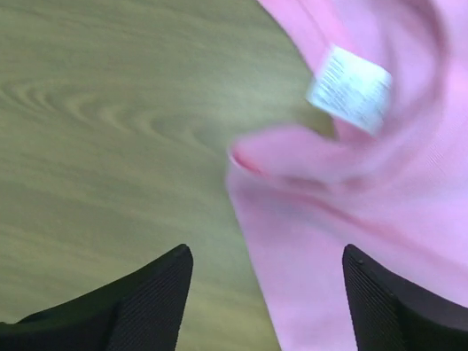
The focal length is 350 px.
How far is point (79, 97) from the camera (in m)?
0.205
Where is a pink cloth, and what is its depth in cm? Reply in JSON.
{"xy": [449, 196], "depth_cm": 19.2}
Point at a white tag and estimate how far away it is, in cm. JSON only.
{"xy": [351, 87], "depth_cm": 18.1}
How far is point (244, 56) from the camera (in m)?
0.189
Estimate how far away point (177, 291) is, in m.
0.129
